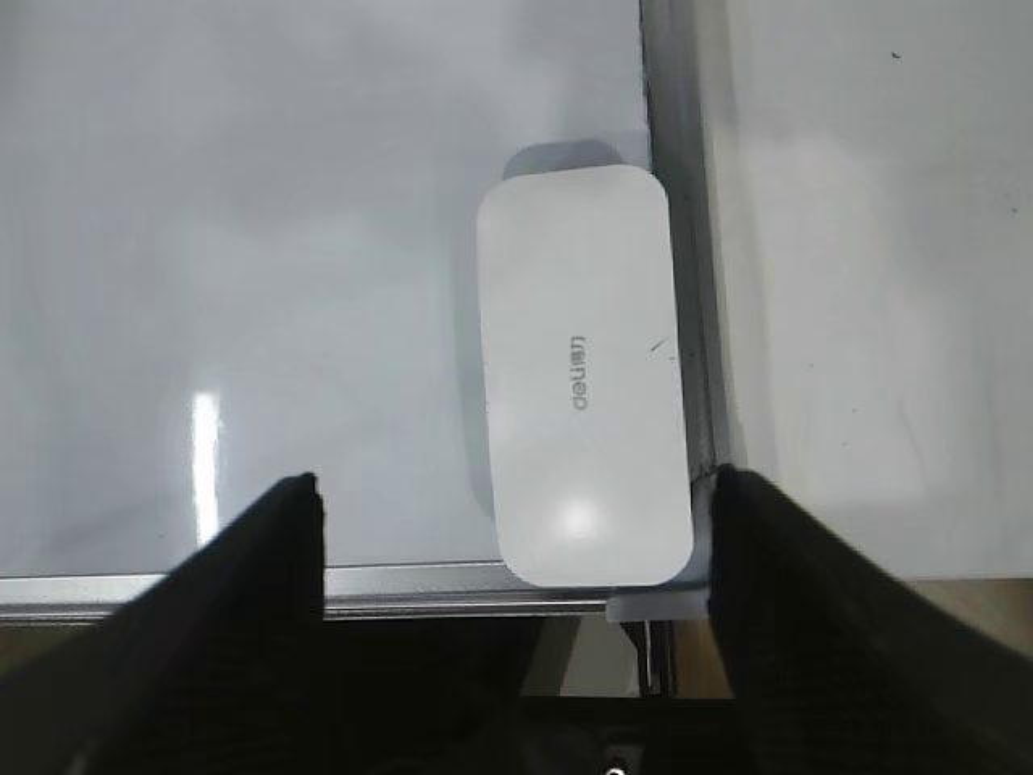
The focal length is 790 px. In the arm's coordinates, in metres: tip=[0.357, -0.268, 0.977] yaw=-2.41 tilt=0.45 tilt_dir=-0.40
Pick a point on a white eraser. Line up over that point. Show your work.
White eraser: pixel (585, 402)
Spot straight below the gripper: (585, 428)
Gap right in the image ≈ 0.000 m
Gap up in the image ≈ 0.008 m
Image right, in the arm's axes = (cos(yaw), sin(yaw)) = (cos(-2.41), sin(-2.41)) = (-0.744, -0.668)
Image up, in the arm's axes = (-sin(yaw), cos(yaw)) = (0.668, -0.744)
Move = gap right × image right + gap up × image up = 0.000 × (-0.744, -0.668) + 0.008 × (0.668, -0.744) = (0.005, -0.006) m
Target = tip + move = (0.357, -0.268) + (0.005, -0.006) = (0.362, -0.274) m
Distance to move = √(0.005² + (-0.006)²) = 0.008 m
Lined up before the move (within 0.02 m)? 0.008 < 0.02, so yes
